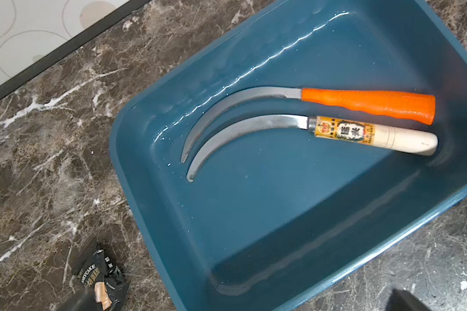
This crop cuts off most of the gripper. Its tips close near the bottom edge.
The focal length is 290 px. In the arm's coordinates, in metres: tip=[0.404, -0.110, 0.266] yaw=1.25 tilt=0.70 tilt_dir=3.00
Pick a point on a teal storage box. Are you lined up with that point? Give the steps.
Teal storage box: pixel (280, 228)
Going straight down, the gripper lands at: (275, 236)
Gap right in the image ~ 0.006 m
Gap up in the image ~ 0.008 m
Image right, in the arm's axes = (cos(yaw), sin(yaw)) = (cos(1.25), sin(1.25)) = (0.315, 0.949)
Image up, in the arm's axes = (-sin(yaw), cos(yaw)) = (-0.949, 0.315)
Move = gap right * image right + gap up * image up = 0.006 * (0.315, 0.949) + 0.008 * (-0.949, 0.315) = (-0.006, 0.008) m
Target = tip + move = (0.404, -0.110) + (-0.006, 0.008) = (0.398, -0.102) m
Distance to move = sqrt((-0.006)**2 + 0.008**2) = 0.010 m
Lined up (within 0.02 m)? 0.010 < 0.02, so yes
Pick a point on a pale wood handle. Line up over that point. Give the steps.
Pale wood handle: pixel (372, 136)
Going straight down, the gripper lands at: (275, 236)
Gap right in the image ~ 0.108 m
Gap up in the image ~ 0.099 m
Image right, in the arm's axes = (cos(yaw), sin(yaw)) = (cos(1.25), sin(1.25)) = (0.315, 0.949)
Image up, in the arm's axes = (-sin(yaw), cos(yaw)) = (-0.949, 0.315)
Move = gap right * image right + gap up * image up = 0.108 * (0.315, 0.949) + 0.099 * (-0.949, 0.315) = (-0.060, 0.134) m
Target = tip + move = (0.404, -0.110) + (-0.060, 0.134) = (0.344, 0.024) m
Distance to move = sqrt((-0.060)**2 + 0.134**2) = 0.147 m
Lined up before the move (within 0.02 m)? 0.147 >= 0.02, so no
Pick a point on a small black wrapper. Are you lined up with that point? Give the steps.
Small black wrapper: pixel (101, 282)
Going straight down, the gripper lands at: (275, 236)
Gap right in the image ~ -0.200 m
Gap up in the image ~ -0.049 m
Image right, in the arm's axes = (cos(yaw), sin(yaw)) = (cos(1.25), sin(1.25)) = (0.315, 0.949)
Image up, in the arm's axes = (-sin(yaw), cos(yaw)) = (-0.949, 0.315)
Move = gap right * image right + gap up * image up = -0.200 * (0.315, 0.949) + (-0.049) * (-0.949, 0.315) = (-0.016, -0.205) m
Target = tip + move = (0.404, -0.110) + (-0.016, -0.205) = (0.388, -0.315) m
Distance to move = sqrt((-0.016)**2 + (-0.205)**2) = 0.206 m
Lined up (within 0.02 m)? 0.206 >= 0.02, so no
